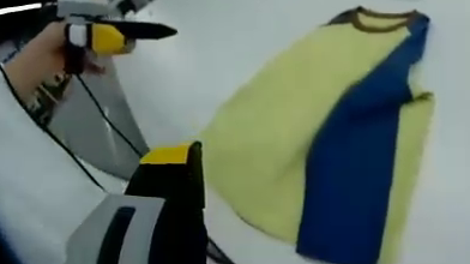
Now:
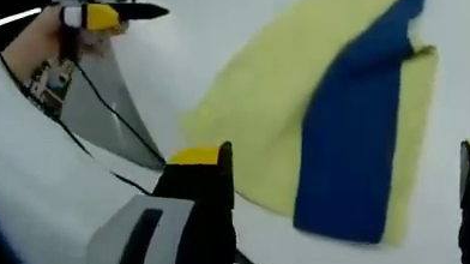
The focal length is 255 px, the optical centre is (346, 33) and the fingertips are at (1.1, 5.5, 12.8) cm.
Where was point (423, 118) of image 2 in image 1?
[419, 159]
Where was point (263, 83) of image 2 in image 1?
[269, 117]
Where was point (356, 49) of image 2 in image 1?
[360, 90]
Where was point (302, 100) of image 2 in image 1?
[307, 137]
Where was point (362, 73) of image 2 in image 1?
[364, 116]
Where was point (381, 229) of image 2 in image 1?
[376, 255]
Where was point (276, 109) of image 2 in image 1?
[282, 143]
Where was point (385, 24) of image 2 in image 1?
[387, 67]
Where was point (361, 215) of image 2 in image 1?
[359, 243]
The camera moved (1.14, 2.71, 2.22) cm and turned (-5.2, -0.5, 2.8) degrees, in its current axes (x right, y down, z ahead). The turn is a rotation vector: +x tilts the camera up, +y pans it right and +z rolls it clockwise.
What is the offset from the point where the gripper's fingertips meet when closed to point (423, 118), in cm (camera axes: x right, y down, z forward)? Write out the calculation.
In image 1: (419, 159)
Lens distortion: too large to triangulate
Depth: about 24.0 cm
Right of the camera: about 7.9 cm
Down from the camera: about 8.6 cm
Offset = (right, down, depth) - fingertips = (7.9, 8.6, 24.0) - (1.1, 5.5, 12.8) = (6.8, 3.1, 11.2) cm
Would closing now pinch that exact spot? no
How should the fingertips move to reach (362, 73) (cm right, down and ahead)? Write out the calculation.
In image 1: (364, 116)
Lens distortion: too large to triangulate
Depth: about 30.2 cm
Right of the camera = (x - centre x) * depth / focal length = (362 - 346) * 30.2 / 255 = 1.9 cm
Down from the camera = (y - centre y) * depth / focal length = (73 - 33) * 30.2 / 255 = 4.7 cm
Offset = (right, down, depth) - fingertips = (1.9, 4.7, 30.2) - (1.1, 5.5, 12.8) = (0.8, -0.8, 17.4) cm
Would closing now pinch that exact spot? no
